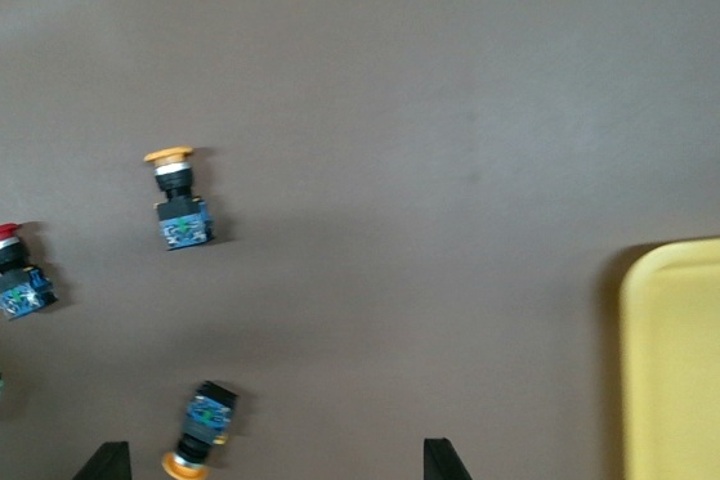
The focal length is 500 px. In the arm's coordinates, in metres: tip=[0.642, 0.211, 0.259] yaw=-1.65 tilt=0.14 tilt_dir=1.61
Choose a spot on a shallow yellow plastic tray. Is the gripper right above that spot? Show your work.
Shallow yellow plastic tray: at (670, 305)
Spot straight below the gripper: (338, 298)
Gap right in the image ≈ 0.261 m
Gap up in the image ≈ -0.003 m
Image right, in the arm's axes = (cos(yaw), sin(yaw)) = (cos(-1.65), sin(-1.65)) = (-0.079, -0.997)
Image up, in the arm's axes = (-sin(yaw), cos(yaw)) = (0.997, -0.079)
Move = gap right × image right + gap up × image up = 0.261 × (-0.079, -0.997) + (-0.003) × (0.997, -0.079) = (-0.024, -0.260) m
Goal = tip + move = (0.642, 0.211) + (-0.024, -0.260) = (0.618, -0.049) m
Distance to move = √((-0.024)² + (-0.260)²) = 0.261 m
Lined up (within 0.02 m)? 0.261 ≥ 0.02, so no
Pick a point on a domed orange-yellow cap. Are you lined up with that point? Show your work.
Domed orange-yellow cap: at (188, 475)
Spot straight below the gripper: (338, 298)
Gap right in the image ≈ -0.128 m
Gap up in the image ≈ -0.150 m
Image right, in the arm's axes = (cos(yaw), sin(yaw)) = (cos(-1.65), sin(-1.65)) = (-0.079, -0.997)
Image up, in the arm's axes = (-sin(yaw), cos(yaw)) = (0.997, -0.079)
Move = gap right × image right + gap up × image up = -0.128 × (-0.079, -0.997) + (-0.150) × (0.997, -0.079) = (-0.139, 0.139) m
Goal = tip + move = (0.642, 0.211) + (-0.139, 0.139) = (0.503, 0.350) m
Distance to move = √((-0.139)² + 0.139²) = 0.197 m
Lined up (within 0.02 m)? 0.197 ≥ 0.02, so no
